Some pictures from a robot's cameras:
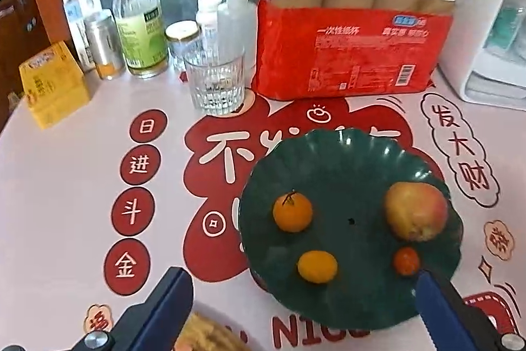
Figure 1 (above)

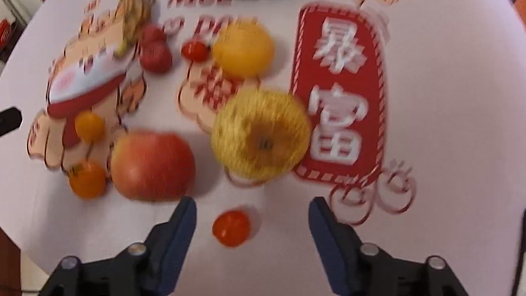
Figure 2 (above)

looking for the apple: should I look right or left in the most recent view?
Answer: left
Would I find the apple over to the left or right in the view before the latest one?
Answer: right
